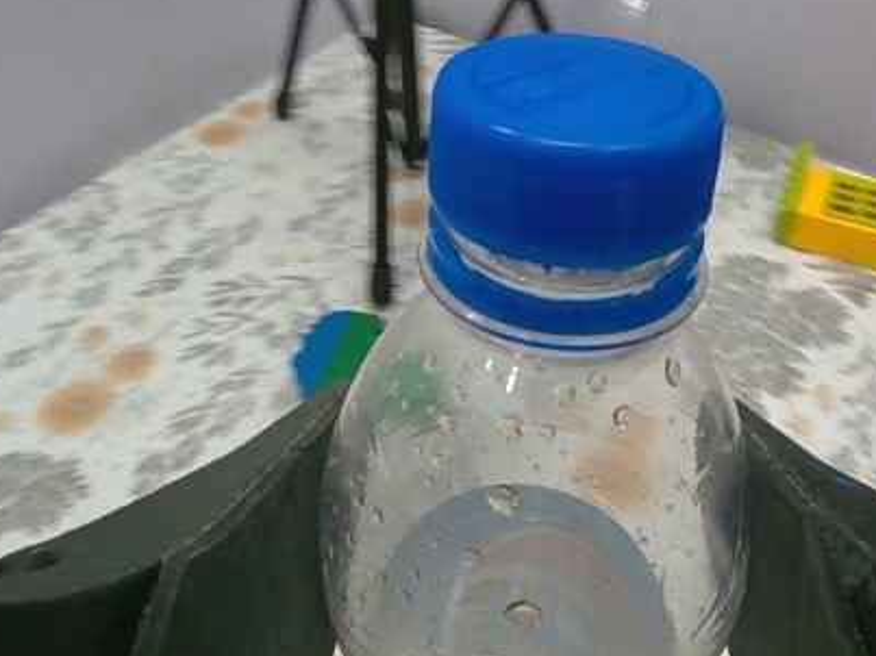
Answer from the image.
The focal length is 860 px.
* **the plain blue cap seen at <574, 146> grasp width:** 0.03m
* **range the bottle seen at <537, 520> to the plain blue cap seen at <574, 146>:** 0.04m
